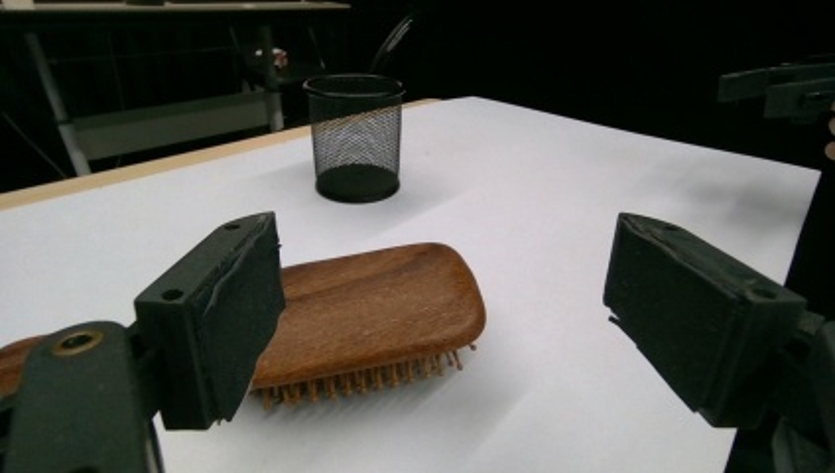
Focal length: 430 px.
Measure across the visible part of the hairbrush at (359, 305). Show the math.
True size ≈ 7.0 cm
Opposite edges: (350, 257), (375, 388)
Size in the image = √((375 − 350)² + (388 − 257)²) = 133 px
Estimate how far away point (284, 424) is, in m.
0.199
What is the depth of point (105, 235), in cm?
32.9
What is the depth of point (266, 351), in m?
0.190
